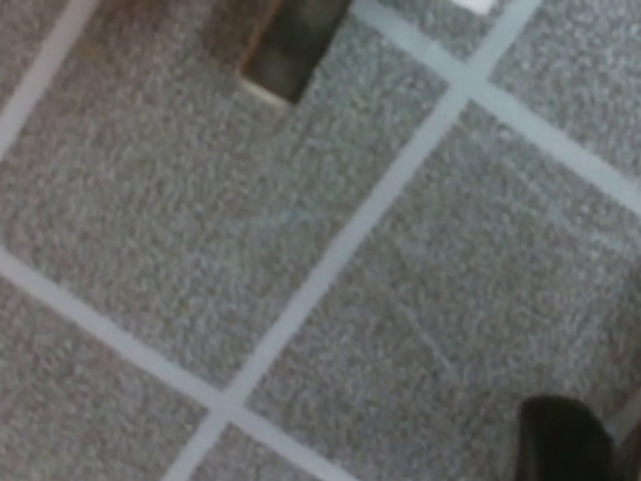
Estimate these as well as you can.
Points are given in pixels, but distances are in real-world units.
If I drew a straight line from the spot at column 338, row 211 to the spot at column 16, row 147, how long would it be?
around 4.2 centimeters
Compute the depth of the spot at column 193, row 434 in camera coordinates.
around 13.9 centimeters
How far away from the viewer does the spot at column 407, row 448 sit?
around 13.7 centimeters
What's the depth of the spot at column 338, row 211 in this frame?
around 12.9 centimeters
